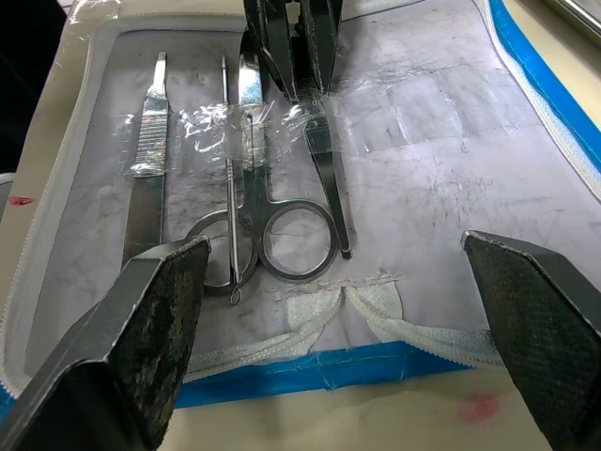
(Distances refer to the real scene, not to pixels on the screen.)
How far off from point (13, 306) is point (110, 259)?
0.024 metres

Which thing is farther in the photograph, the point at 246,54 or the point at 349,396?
the point at 246,54

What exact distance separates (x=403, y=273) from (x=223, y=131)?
79 mm

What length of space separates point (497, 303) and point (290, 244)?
0.057m

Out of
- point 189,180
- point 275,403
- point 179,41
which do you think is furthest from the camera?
point 179,41

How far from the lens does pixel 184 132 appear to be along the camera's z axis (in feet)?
0.426

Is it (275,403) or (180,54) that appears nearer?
(275,403)

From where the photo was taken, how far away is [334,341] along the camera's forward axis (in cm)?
9.5

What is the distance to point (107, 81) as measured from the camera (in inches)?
5.55

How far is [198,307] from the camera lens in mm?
78

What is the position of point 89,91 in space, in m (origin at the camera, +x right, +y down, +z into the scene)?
(-0.078, -0.049, 0.135)

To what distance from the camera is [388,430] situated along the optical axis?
8.8 cm

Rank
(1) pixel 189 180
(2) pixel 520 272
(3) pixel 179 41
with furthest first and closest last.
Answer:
(3) pixel 179 41
(1) pixel 189 180
(2) pixel 520 272

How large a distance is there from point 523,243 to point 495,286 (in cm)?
1.1

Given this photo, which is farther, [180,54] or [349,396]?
[180,54]

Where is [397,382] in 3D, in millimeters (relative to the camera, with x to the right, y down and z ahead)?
(25, 41, 92)

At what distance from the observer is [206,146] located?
0.128 metres

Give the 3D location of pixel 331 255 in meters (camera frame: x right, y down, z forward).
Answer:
(0.009, 0.010, 0.108)

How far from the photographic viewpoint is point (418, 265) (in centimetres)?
10.4

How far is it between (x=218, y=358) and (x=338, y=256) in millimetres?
43

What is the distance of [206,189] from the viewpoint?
121mm

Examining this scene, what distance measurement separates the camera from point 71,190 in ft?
0.378

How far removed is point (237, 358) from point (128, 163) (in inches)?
2.94
